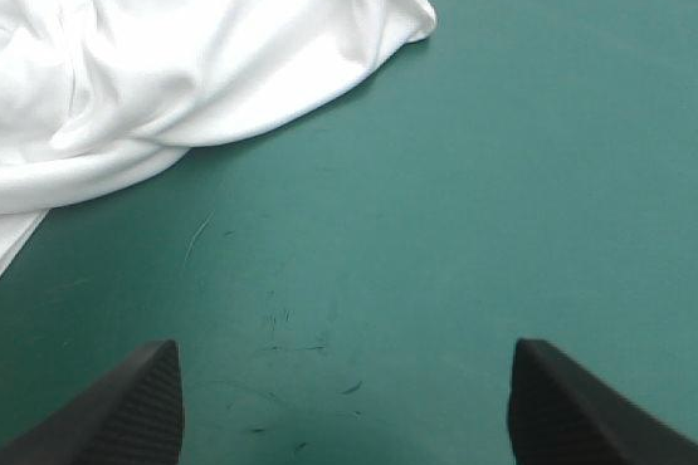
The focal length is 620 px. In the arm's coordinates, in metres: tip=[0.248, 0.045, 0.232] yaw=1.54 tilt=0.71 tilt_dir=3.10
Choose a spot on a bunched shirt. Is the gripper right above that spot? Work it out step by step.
Bunched shirt: pixel (174, 62)
Where the gripper would land: (330, 420)
Offset right in the image ≈ -0.070 m
Offset up in the image ≈ 0.142 m
Image right, in the arm's axes = (cos(yaw), sin(yaw)) = (cos(1.54), sin(1.54)) = (0.031, 1.000)
Image up, in the arm's axes = (-sin(yaw), cos(yaw)) = (-1.000, 0.031)
Move = offset right × image right + offset up × image up = -0.070 × (0.031, 1.000) + 0.142 × (-1.000, 0.031) = (-0.144, -0.066) m
Target = tip + move = (0.248, 0.045) + (-0.144, -0.066) = (0.104, -0.021) m
Length of the move = √((-0.144)² + (-0.066)²) = 0.158 m
Lined up (within 0.02 m)? 0.158 ≥ 0.02, so no
